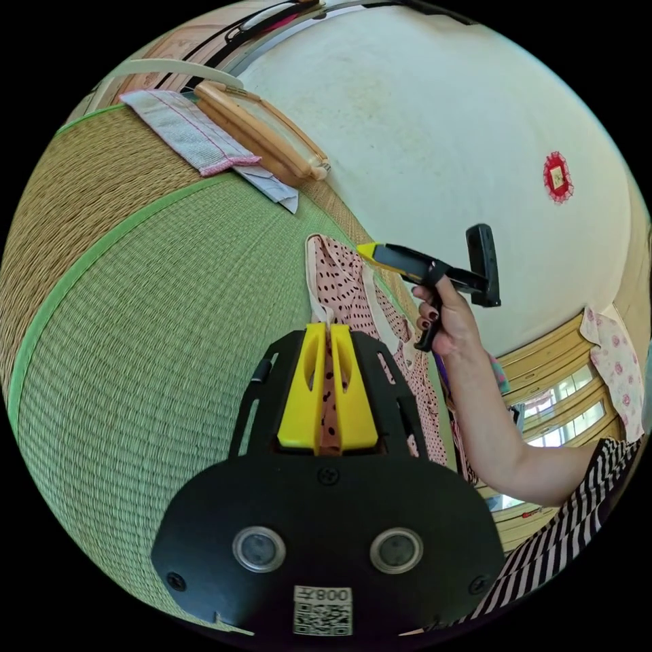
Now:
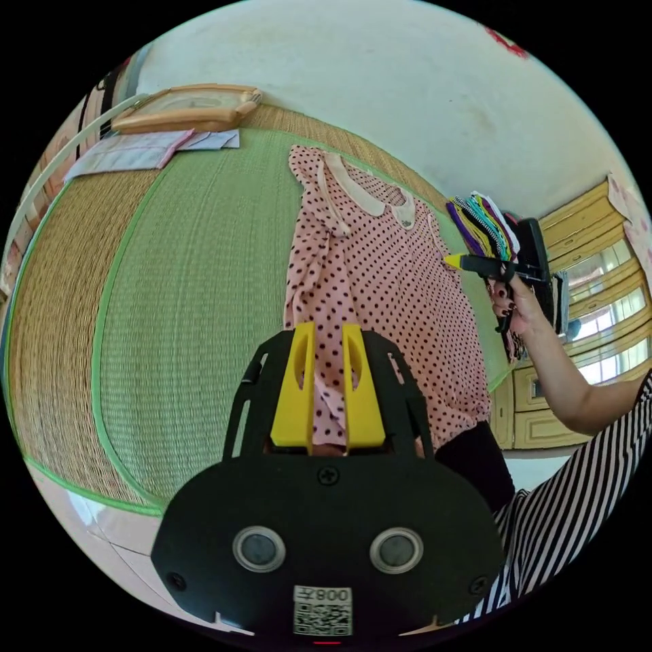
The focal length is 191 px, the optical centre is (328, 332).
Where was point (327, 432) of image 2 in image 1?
hidden
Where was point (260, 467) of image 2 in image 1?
on the gripper
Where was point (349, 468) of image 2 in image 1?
on the gripper
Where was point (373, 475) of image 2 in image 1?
on the gripper
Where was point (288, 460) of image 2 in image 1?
on the gripper
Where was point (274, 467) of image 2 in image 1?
on the gripper
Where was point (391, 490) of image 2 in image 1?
on the gripper
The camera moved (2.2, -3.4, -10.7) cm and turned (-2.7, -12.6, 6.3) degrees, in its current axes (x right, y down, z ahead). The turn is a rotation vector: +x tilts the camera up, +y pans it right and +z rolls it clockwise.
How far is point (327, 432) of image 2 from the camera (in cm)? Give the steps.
Match in image 1: hidden, so can't triangulate
Estimated depth ≈ 22.4 cm
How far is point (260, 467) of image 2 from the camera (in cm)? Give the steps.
Match in image 1: it moves with the camera, so can't triangulate
Estimated depth ≈ 4.8 cm
